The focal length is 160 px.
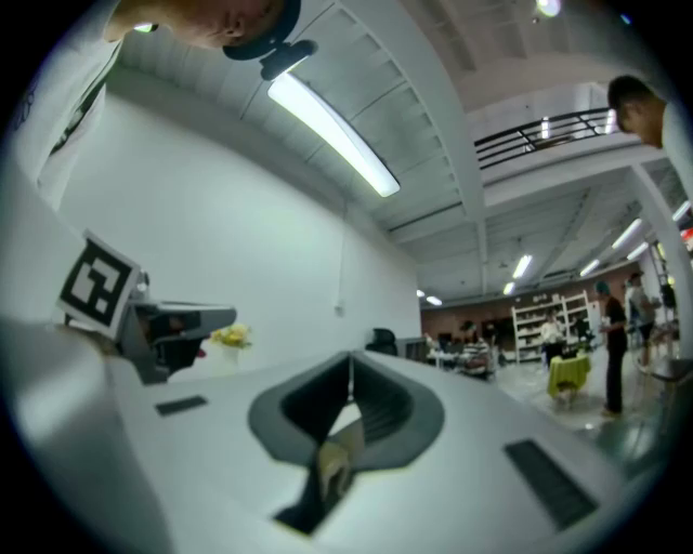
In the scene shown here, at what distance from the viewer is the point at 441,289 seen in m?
4.760

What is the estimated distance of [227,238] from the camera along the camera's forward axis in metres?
0.813

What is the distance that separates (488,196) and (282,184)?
7.246ft

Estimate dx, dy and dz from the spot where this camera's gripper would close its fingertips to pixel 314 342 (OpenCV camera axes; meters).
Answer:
(-0.256, 0.456, 0.997)

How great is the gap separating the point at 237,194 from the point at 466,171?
186.2 cm

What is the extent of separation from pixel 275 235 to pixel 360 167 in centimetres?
80.9

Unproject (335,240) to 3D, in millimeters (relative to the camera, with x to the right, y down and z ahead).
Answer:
(-151, -294, 1515)

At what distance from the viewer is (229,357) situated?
1.726 ft

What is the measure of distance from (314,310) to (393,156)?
5.130ft

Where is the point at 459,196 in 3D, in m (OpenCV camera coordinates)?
(1.346, -0.938, 1.702)

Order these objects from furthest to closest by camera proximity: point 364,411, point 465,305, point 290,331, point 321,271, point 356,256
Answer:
point 465,305 → point 356,256 → point 321,271 → point 290,331 → point 364,411

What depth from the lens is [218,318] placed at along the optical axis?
0.149 m

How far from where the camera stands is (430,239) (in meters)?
2.663

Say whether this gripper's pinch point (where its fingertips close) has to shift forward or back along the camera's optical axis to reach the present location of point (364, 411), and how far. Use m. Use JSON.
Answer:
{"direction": "back", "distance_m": 0.019}

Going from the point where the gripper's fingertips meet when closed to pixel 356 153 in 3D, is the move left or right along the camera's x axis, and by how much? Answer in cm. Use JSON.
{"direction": "right", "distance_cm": 4.7}

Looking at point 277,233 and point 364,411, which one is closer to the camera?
point 364,411

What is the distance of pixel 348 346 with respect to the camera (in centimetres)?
133.9

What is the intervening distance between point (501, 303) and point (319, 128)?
6.190 m

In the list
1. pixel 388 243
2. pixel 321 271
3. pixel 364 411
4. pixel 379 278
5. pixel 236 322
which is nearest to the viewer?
pixel 364 411

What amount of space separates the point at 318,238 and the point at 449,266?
3368 millimetres

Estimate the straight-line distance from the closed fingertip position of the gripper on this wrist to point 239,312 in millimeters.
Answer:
934

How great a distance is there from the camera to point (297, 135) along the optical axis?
1.188m

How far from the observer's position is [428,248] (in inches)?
114.47

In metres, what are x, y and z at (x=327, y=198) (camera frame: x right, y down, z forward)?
(-0.240, -0.746, 1.565)

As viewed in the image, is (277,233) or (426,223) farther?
(426,223)

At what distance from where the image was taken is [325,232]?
4.717 ft

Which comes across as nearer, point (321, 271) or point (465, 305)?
point (321, 271)
